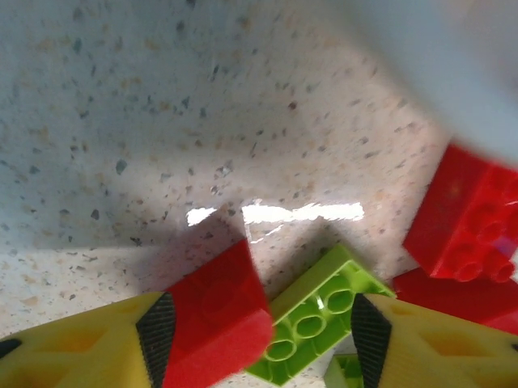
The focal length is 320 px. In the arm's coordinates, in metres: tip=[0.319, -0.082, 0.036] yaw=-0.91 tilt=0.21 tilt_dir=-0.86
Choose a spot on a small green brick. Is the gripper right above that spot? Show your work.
Small green brick: pixel (312, 311)
Where the gripper would land: (263, 309)
Gap right in the image ≈ 0.022 m
Gap up in the image ≈ -0.021 m
Image right, in the arm's axes = (cos(yaw), sin(yaw)) = (cos(-0.91), sin(-0.91)) = (0.614, -0.790)
Image up, in the arm's axes = (-sin(yaw), cos(yaw)) = (0.790, 0.614)
Move = gap right * image right + gap up * image up = 0.022 * (0.614, -0.790) + (-0.021) * (0.790, 0.614) = (-0.003, -0.030) m
Goal = tip + move = (0.319, -0.082) + (-0.003, -0.030) = (0.316, -0.112) m
Length of the move = sqrt((-0.003)^2 + (-0.030)^2) = 0.030 m
Lined up (within 0.02 m)? 0.030 >= 0.02, so no
